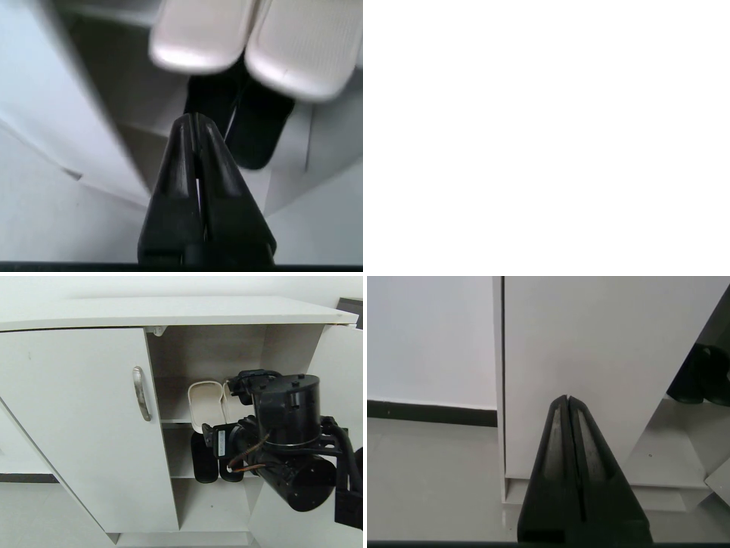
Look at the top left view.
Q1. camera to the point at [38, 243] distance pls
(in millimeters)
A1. 294 mm

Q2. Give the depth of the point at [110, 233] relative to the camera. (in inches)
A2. 11.5 in

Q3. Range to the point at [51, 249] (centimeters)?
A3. 28.8 cm

